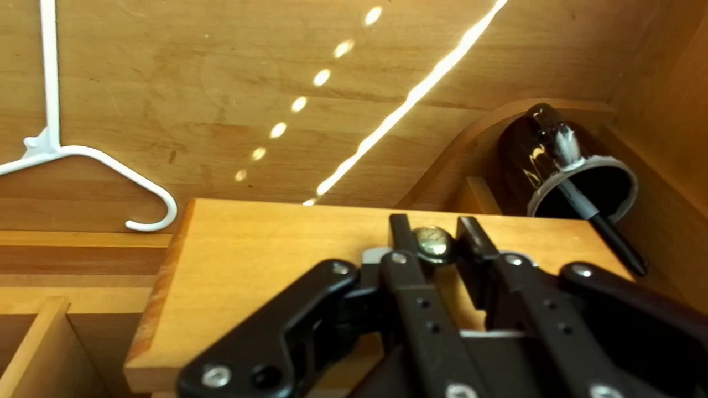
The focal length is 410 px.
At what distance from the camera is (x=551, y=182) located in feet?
0.892

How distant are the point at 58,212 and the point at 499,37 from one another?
41.1 cm

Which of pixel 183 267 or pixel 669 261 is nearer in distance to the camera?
pixel 183 267

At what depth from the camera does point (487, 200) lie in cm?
34.8

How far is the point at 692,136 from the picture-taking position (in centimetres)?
27.6

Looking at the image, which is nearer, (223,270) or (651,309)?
(651,309)

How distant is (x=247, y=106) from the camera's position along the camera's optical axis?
327mm

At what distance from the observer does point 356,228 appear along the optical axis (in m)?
0.186

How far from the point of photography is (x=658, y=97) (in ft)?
1.000

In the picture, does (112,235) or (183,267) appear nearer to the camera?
(183,267)

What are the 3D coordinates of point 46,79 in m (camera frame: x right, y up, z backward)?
(-0.223, 0.087, -0.292)

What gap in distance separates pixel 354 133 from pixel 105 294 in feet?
0.711

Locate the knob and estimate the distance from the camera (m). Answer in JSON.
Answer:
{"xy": [434, 244], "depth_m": 0.162}

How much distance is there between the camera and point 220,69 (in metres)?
0.305

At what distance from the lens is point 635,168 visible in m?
0.310

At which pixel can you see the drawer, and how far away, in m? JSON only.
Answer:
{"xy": [265, 260], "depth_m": 0.162}

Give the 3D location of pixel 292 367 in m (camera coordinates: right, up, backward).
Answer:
(-0.014, -0.036, -0.088)

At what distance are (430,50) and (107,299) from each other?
274mm

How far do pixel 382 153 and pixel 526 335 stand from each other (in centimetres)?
28.5
